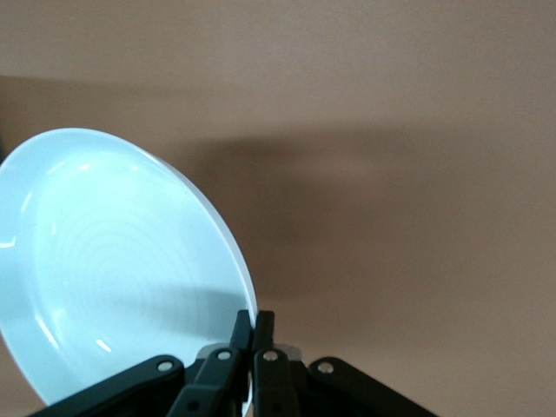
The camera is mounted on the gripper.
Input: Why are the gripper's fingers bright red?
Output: The gripper's fingers are black, not red.
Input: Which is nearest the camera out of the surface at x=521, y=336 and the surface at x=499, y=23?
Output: the surface at x=499, y=23
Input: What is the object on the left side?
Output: A round plate or shallow bowl
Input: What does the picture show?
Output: A black gripper holds a shiny, pale bluish-white round dish by its rim in front of a plain brownish surface.
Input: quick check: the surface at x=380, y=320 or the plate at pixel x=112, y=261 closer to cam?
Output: the plate at pixel x=112, y=261
